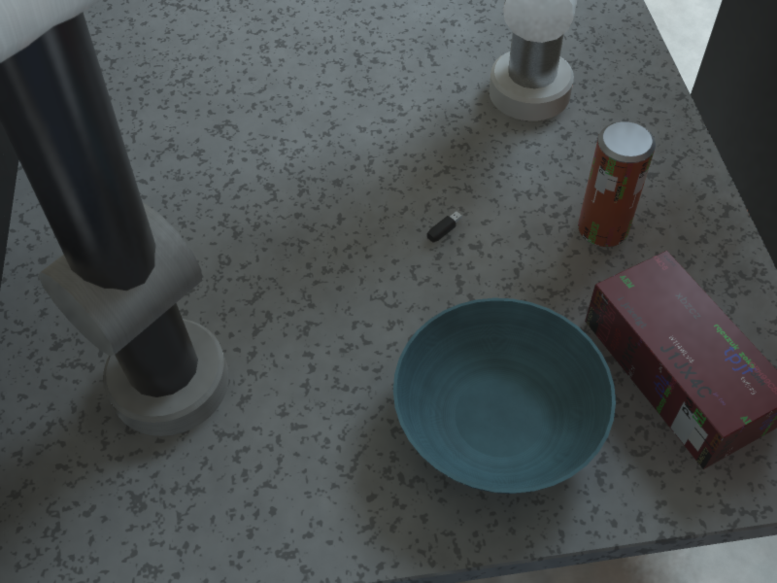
Operator: Is the plug at (443, 227) further back in the scene than the point at (693, 409)?
Robot: yes
Operator: Is the point at (518, 96) further back in the scene than the can at (615, 183)?
Robot: yes
Operator: In the actual world, the box at (686, 358) is how far from the plug at (443, 227)?
Robot: approximately 28.4 centimeters
Operator: Range to the bowl at (504, 395)?
Robot: approximately 81.8 centimeters
